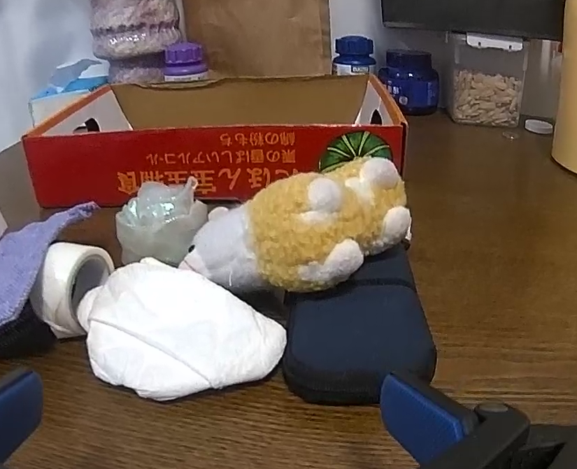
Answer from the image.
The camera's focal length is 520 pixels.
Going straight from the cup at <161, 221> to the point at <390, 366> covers 160 mm.
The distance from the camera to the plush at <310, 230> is 244 mm.
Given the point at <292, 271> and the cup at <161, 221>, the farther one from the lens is the cup at <161, 221>.
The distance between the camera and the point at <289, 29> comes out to 665 mm.
